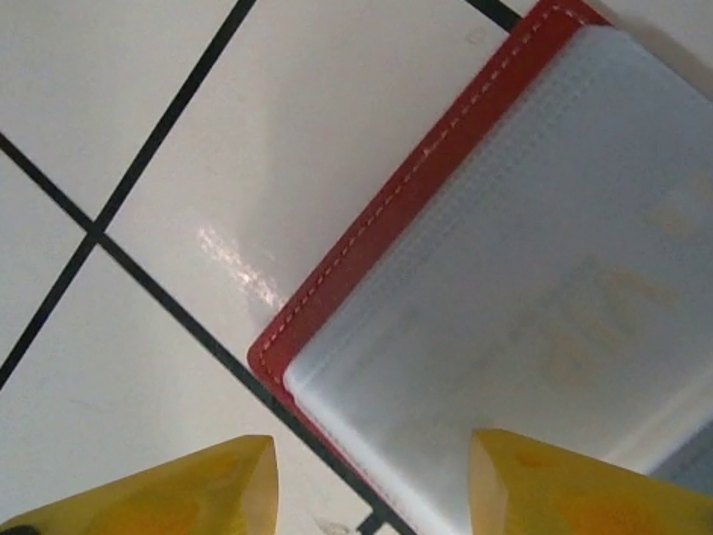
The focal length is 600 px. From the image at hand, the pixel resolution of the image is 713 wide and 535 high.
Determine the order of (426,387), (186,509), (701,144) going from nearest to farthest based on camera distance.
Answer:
(186,509), (701,144), (426,387)

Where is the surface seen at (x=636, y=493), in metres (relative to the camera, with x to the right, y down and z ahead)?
(0.033, 0.026, 0.070)

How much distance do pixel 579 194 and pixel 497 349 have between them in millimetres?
33

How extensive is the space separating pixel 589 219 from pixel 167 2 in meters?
0.108

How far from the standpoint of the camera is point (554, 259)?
0.110 metres

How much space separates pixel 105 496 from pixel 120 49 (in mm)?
113

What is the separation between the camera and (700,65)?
0.364ft

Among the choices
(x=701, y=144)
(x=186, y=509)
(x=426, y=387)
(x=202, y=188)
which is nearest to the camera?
(x=186, y=509)

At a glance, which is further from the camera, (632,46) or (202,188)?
(202,188)

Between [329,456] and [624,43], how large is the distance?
0.107 m

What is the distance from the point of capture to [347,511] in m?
0.142

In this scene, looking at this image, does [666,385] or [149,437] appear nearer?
[666,385]

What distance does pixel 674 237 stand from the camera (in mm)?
104

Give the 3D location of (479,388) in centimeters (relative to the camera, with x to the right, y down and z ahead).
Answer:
(2.4, 2.4, 11.9)

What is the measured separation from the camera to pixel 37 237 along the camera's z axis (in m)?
0.159

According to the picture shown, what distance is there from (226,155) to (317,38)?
0.034 meters

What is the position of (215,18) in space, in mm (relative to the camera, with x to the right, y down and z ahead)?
(-33, -58, 137)

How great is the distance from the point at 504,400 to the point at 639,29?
7.6cm

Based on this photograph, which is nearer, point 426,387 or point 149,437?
point 426,387

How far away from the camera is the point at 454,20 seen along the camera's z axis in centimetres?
12.2

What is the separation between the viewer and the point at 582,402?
113 mm

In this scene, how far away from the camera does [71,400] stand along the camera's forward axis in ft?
0.531

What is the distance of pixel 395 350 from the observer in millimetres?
122
